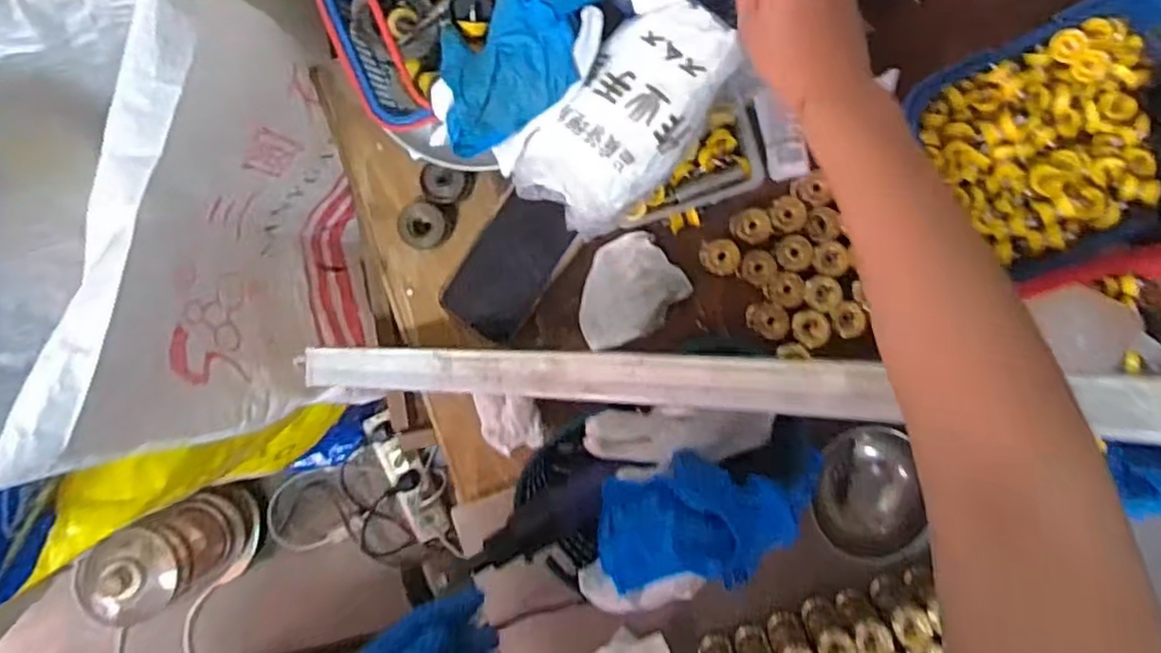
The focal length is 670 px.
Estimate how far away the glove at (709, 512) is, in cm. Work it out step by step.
Edge pixels: (597, 521), (807, 510)
Actual size ≈ 16.2 cm
Apparent size = √((807 − 597)² + (521 − 510)²) = 210 px
Depth = focal length × actual size / apparent size = 670 × 16.2 / 210 = 51.7 cm
